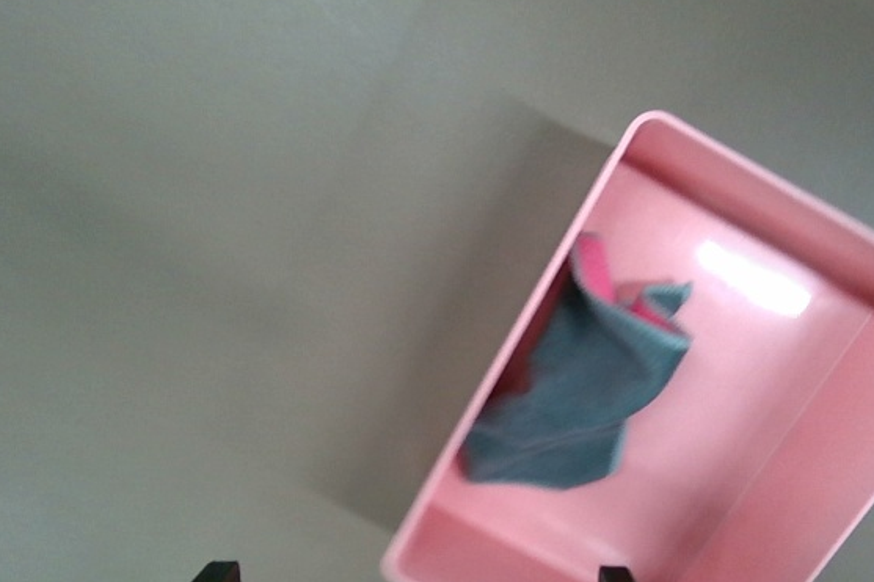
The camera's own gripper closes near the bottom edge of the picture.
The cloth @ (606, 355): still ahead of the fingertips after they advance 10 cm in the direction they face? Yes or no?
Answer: yes
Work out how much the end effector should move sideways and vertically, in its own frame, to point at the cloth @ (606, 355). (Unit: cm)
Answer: 10.6 cm to the right, then 3.4 cm up
